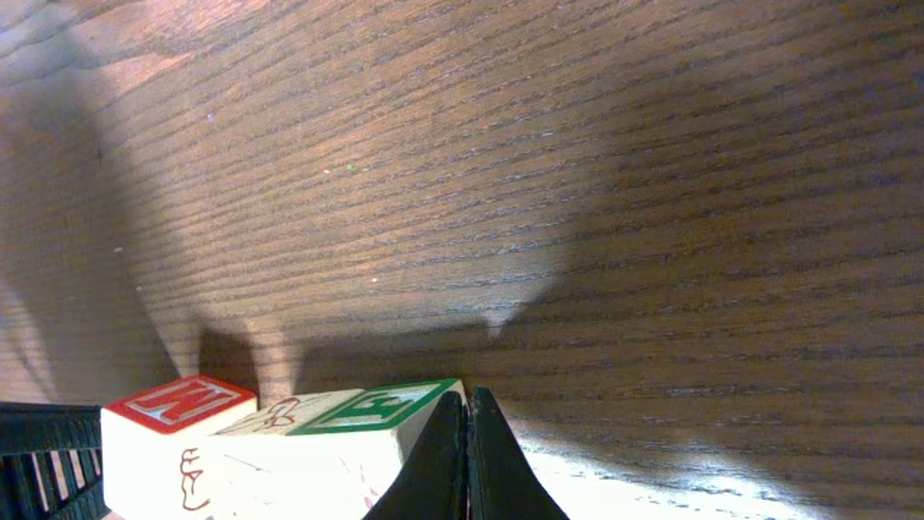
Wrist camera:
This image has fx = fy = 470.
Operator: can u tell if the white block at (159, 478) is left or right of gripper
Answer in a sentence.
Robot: Pretty sure it's left.
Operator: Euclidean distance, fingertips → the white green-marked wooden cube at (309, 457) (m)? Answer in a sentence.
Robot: Distance is 0.03m.
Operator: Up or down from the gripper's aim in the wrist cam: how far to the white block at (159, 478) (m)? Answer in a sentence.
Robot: That's 0.03m down, gripper frame.
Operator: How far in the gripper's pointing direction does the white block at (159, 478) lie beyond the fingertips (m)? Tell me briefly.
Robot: Approximately 0.01m.
